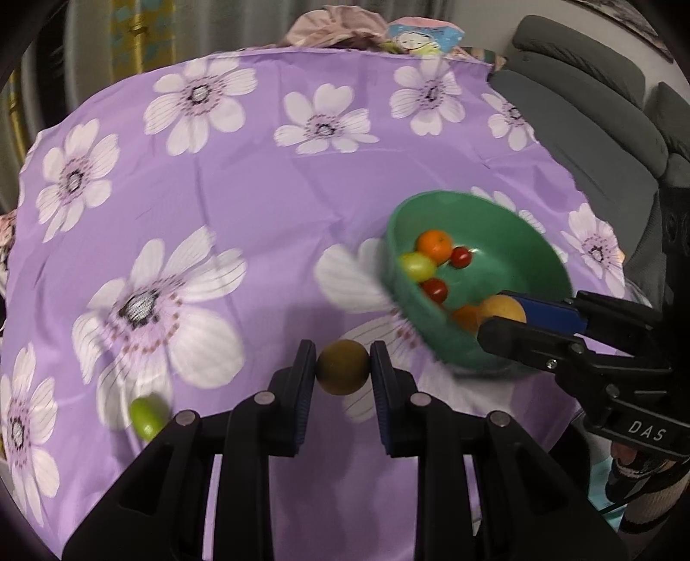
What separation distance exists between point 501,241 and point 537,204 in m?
0.38

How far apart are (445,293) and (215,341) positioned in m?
0.23

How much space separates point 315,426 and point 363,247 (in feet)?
0.65

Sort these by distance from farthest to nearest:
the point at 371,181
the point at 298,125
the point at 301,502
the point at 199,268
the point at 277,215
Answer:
the point at 298,125, the point at 371,181, the point at 277,215, the point at 199,268, the point at 301,502

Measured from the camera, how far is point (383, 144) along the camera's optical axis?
1.674ft

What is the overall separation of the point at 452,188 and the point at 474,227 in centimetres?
18.4

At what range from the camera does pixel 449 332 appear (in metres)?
0.17

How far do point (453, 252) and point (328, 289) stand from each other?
0.15m

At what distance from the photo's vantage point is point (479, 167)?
554 millimetres

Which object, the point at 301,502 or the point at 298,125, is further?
the point at 298,125

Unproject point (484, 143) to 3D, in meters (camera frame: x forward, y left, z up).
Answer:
(0.573, -0.378, 0.378)

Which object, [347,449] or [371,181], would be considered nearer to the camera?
[347,449]

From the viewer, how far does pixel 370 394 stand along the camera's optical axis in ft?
0.66

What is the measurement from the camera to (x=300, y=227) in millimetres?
292

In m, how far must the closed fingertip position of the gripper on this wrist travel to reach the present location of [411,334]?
0.09

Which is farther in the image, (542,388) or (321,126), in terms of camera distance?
(321,126)

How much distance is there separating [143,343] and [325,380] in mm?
198

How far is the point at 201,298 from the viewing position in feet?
0.72

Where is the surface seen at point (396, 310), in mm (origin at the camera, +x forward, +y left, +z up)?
(217, -42, -23)

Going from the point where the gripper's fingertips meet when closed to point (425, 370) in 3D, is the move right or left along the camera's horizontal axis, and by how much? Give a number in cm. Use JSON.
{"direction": "right", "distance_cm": 6.2}

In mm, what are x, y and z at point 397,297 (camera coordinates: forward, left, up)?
(224, -45, -13)

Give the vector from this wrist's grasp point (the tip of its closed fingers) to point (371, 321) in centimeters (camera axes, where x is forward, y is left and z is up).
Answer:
(9.1, -2.2, 0.2)

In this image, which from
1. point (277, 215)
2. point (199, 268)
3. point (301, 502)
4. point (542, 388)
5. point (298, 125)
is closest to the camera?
point (301, 502)

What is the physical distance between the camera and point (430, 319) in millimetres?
178

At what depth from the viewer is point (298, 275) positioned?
0.25 m

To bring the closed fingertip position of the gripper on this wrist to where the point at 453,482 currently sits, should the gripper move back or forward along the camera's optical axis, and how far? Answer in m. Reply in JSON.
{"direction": "back", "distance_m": 0.086}

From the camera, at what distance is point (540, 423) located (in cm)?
15.9
